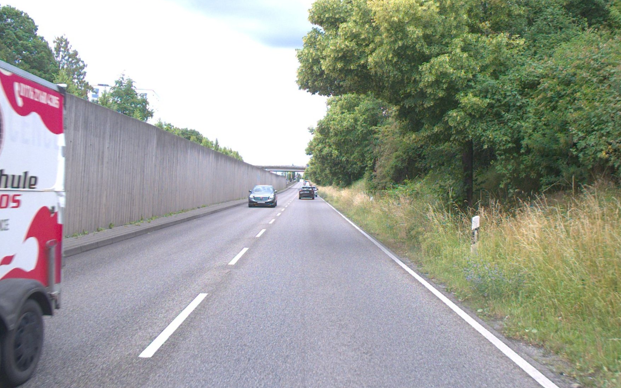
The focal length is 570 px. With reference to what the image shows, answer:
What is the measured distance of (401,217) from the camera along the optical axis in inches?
757

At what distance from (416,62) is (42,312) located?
10.4m

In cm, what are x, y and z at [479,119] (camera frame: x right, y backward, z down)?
(373, -1255, -157)

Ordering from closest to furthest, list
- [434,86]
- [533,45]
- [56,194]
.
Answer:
[56,194] < [434,86] < [533,45]

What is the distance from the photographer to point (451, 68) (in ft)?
40.3

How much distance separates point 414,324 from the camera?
6.54m

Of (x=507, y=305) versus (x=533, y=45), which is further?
(x=533, y=45)

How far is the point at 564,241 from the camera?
739 centimetres

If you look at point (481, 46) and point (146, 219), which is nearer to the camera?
point (481, 46)

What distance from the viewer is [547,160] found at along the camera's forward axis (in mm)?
11404

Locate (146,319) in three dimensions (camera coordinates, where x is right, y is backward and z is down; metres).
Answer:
(-1.87, -6.59, 1.36)

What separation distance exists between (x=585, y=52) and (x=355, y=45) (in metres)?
5.15

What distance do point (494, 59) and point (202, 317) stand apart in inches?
355

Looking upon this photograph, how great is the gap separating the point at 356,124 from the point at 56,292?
99.6 ft

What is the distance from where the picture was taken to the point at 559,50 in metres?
12.6

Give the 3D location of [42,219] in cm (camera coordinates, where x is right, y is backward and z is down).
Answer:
(-237, -513, 21)

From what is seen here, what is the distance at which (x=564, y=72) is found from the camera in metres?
11.4

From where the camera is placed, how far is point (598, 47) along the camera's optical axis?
11.9 m

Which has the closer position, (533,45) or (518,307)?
(518,307)

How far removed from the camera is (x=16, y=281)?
14.8 ft

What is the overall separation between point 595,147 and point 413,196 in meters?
12.1

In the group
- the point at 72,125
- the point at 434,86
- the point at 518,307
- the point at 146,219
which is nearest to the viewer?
the point at 72,125

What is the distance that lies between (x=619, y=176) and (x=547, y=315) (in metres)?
4.55
